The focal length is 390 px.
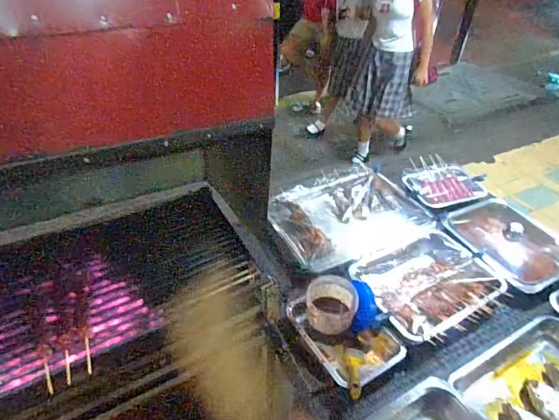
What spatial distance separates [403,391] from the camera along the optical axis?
823 mm

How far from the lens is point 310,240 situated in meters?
1.179

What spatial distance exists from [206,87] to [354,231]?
61.1cm

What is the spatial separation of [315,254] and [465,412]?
0.525m

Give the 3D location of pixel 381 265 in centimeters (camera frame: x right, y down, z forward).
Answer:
(27.3, 15.1, 105.6)

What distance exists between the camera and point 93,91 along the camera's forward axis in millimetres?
833

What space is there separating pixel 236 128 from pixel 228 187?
160mm

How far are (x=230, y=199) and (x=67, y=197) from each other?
0.400 meters

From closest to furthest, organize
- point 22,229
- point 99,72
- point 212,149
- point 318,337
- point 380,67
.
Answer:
1. point 22,229
2. point 99,72
3. point 318,337
4. point 212,149
5. point 380,67

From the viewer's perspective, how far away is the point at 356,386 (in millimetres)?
812

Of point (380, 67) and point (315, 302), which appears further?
point (380, 67)

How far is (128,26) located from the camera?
840 mm

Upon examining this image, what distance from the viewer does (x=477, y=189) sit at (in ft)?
4.574

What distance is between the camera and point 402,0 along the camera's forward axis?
2.319 metres

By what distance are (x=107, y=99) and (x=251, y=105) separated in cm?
36.7

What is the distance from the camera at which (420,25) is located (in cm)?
232.6

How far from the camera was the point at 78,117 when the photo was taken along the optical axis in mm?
825

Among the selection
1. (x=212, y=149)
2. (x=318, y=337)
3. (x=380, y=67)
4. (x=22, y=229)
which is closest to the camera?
(x=22, y=229)

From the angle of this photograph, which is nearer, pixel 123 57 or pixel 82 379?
pixel 82 379

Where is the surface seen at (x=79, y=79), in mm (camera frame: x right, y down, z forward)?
(-401, -262, 801)

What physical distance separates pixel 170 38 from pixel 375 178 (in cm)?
83.5

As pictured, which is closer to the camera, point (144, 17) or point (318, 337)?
point (144, 17)

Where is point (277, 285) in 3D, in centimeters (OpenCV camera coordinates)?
(-0.5, 20.3, 106.3)
